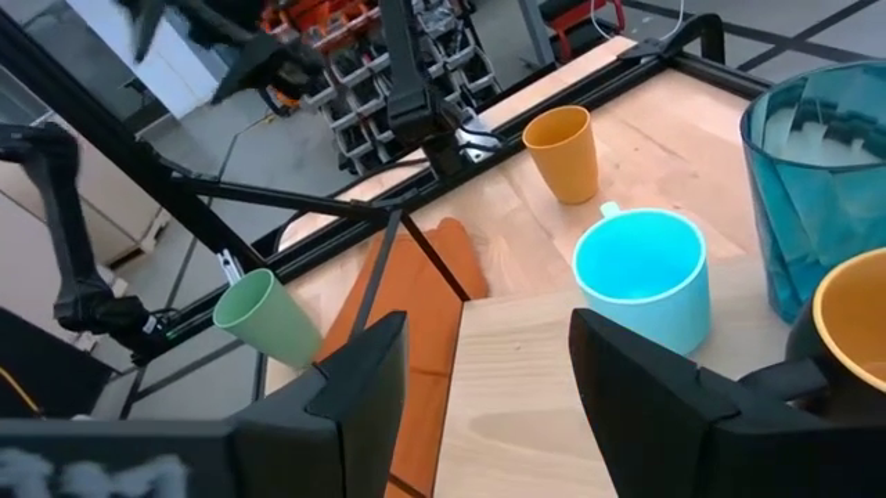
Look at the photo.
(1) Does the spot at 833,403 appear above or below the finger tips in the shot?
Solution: Below.
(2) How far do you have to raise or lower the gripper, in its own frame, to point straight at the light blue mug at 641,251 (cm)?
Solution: Down: 6.4 centimeters.
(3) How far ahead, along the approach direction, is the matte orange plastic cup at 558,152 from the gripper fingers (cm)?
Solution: 41.8 centimeters.
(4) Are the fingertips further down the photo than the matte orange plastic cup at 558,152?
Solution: Yes.
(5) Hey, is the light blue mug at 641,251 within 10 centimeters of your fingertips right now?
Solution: No.
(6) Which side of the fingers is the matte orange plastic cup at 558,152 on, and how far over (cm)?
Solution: Right: 11.7 centimeters.
